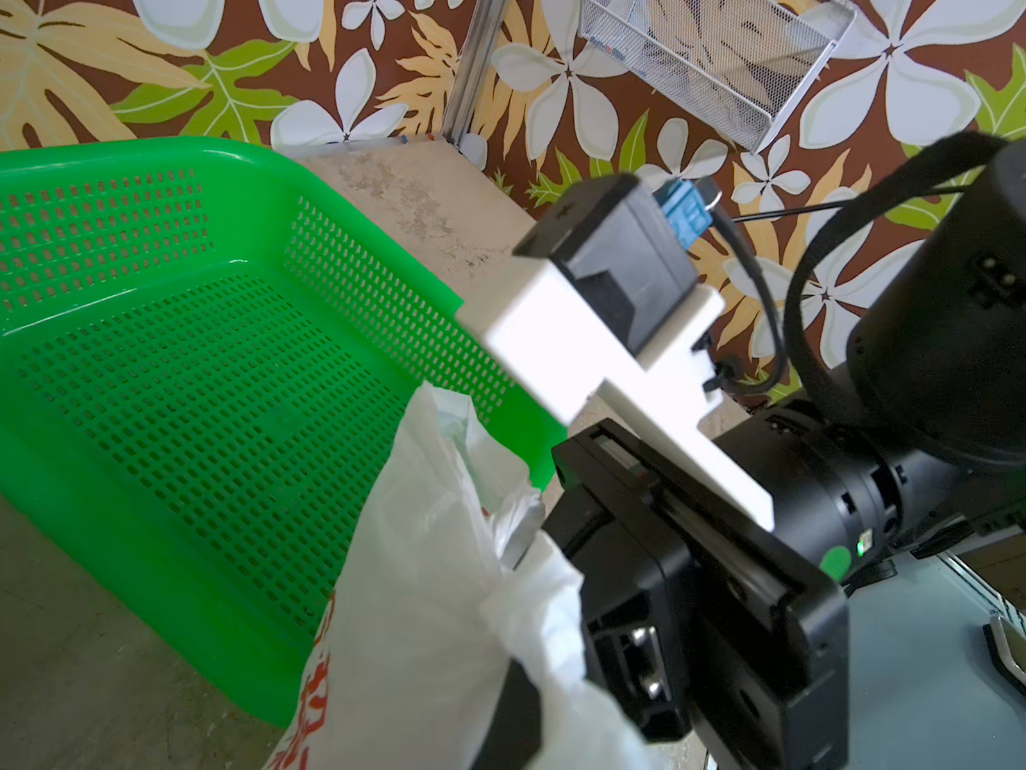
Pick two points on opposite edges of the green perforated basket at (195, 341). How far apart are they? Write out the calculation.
Actual size ~ 28.3 cm
Edge pixels: (52, 538), (350, 205)
Size in pixels = sqrt((350 - 52)**2 + (538 - 205)**2) = 447 px
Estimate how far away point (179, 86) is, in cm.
42.8
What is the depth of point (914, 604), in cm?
61.5
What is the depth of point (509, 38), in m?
0.701
